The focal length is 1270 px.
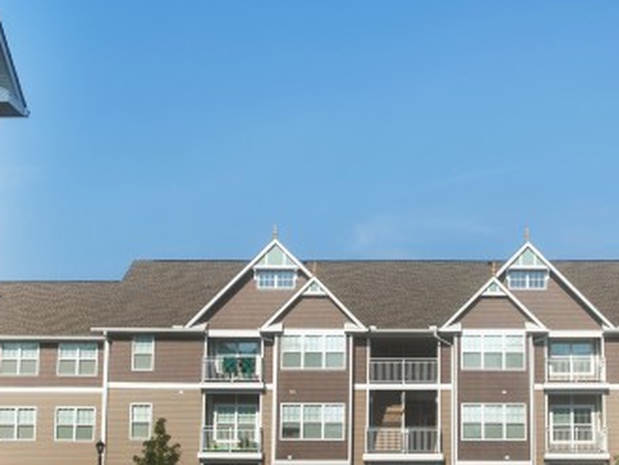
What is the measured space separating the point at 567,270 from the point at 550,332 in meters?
6.28

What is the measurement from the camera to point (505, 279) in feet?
176

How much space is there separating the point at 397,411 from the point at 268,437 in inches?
235

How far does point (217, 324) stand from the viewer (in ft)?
176

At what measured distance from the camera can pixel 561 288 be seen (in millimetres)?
53242

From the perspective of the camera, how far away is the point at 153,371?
54216 millimetres

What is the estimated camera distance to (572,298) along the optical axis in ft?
174

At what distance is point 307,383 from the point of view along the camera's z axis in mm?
52430

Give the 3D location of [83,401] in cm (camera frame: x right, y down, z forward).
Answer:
(-970, 731, 5535)

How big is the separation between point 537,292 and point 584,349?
3.11 metres

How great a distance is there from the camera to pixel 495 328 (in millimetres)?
52293

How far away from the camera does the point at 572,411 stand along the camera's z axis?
52537mm

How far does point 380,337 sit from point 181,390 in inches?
343

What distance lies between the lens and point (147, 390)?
54052 mm

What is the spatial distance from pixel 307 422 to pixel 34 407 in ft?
40.2

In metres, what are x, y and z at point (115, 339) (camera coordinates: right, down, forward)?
(-8.23, 4.58, 54.71)

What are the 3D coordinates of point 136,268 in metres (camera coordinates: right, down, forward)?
(-7.91, 1.65, 58.94)

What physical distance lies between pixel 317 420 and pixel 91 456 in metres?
10.1
